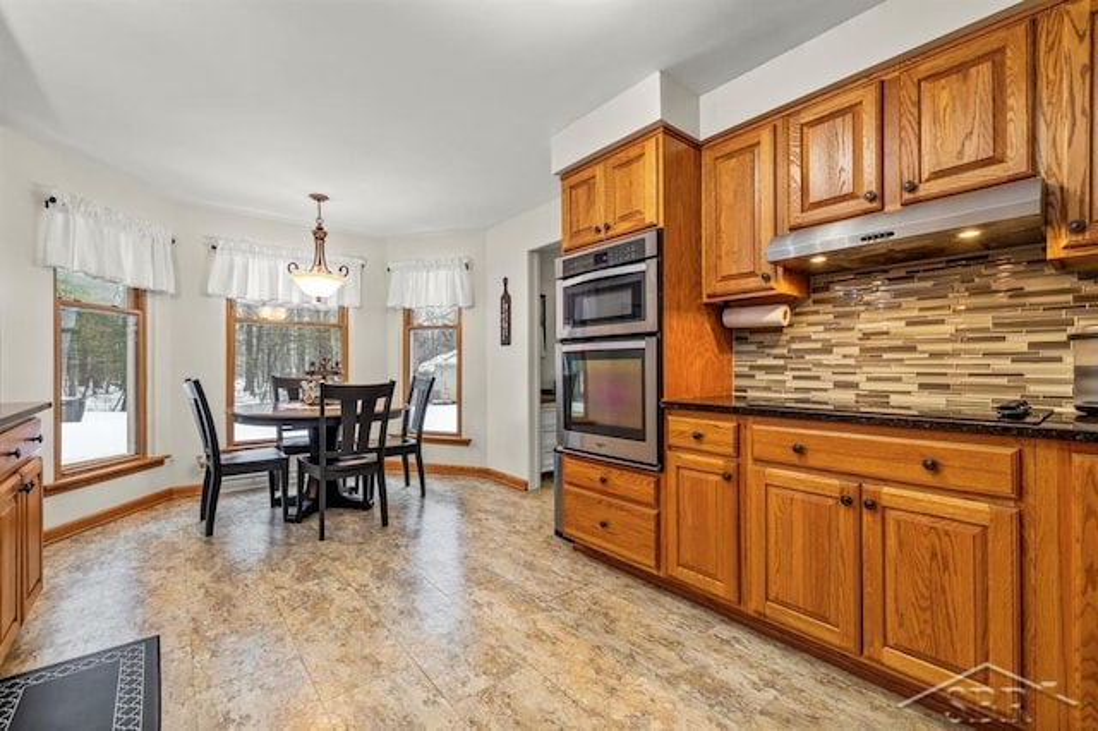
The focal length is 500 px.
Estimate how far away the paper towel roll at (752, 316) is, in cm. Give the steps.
Edges: (721, 318), (792, 315)
True size ≈ 36.2 cm
Size in pixels = √((792 − 721)² + (318 − 315)²) = 71 px
Depth = focal length × true size ÷ size in pixels = 500 × 36.2 ÷ 71 = 254.9 cm
